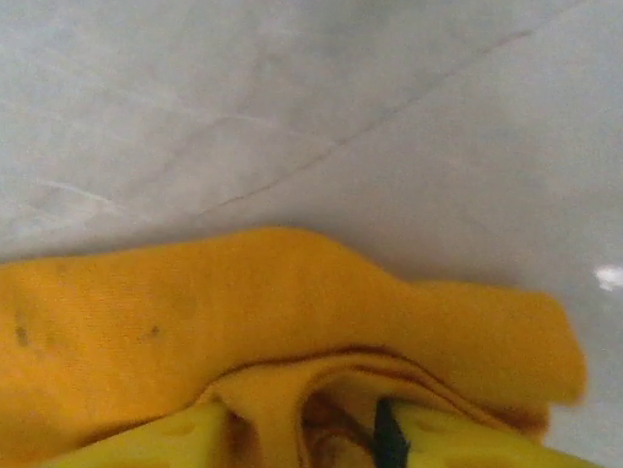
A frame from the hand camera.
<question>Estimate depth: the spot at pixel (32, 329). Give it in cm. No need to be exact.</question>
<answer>9</answer>
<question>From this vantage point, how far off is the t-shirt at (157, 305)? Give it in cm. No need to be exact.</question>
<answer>9</answer>
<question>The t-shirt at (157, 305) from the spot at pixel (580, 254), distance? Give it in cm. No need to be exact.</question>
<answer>8</answer>
